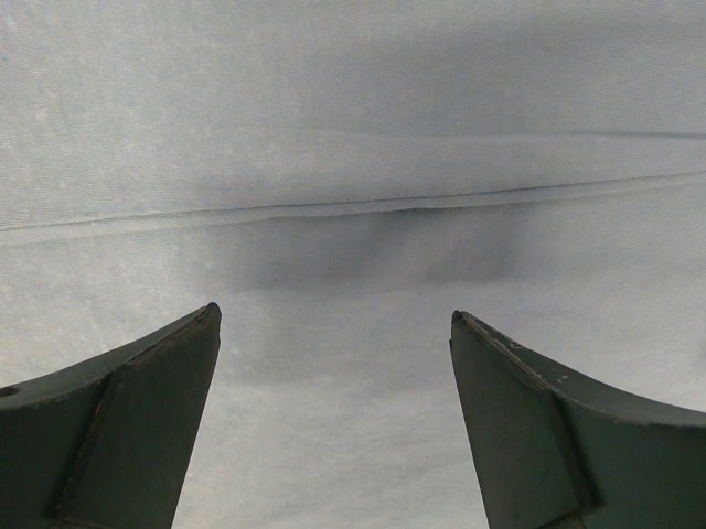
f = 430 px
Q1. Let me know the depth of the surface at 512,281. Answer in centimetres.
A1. 19.1 centimetres

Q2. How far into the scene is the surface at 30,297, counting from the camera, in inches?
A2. 7.0 inches

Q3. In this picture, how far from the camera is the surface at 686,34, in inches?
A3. 6.3 inches

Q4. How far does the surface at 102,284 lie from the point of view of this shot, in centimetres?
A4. 17.8 centimetres

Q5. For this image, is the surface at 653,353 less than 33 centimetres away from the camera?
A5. Yes

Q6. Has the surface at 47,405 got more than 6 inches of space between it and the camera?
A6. No

